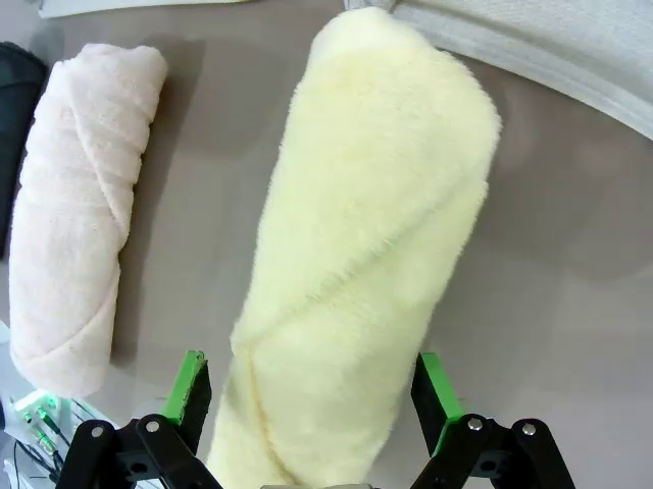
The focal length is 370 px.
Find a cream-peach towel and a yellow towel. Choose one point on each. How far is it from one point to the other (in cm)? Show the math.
Cream-peach towel: pixel (77, 225), depth ≈ 16.4 cm
Yellow towel: pixel (356, 255), depth ≈ 10.0 cm
Difference in the image plane ≈ 13.9 cm
Depth difference = 16.4 - 10.0 = 6.4 cm
Distance = sqrt(difference in the image plane^2 + depth difference^2) = sqrt(13.9^2 + 6.4^2) = 15.3 cm
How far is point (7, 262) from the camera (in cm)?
27.2
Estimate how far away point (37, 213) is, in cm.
15.4
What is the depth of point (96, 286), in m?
0.182
